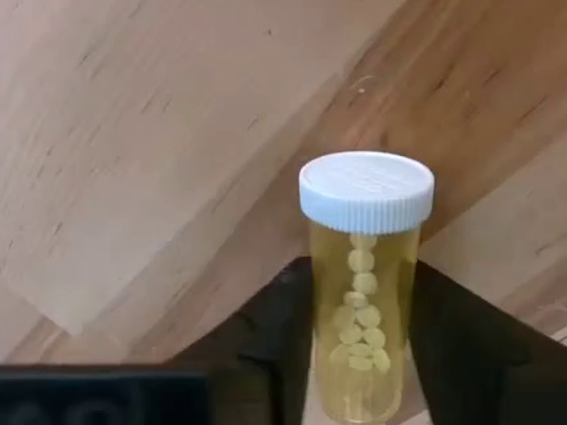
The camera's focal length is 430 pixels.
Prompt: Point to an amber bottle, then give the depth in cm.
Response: (360, 290), 9.1 centimeters

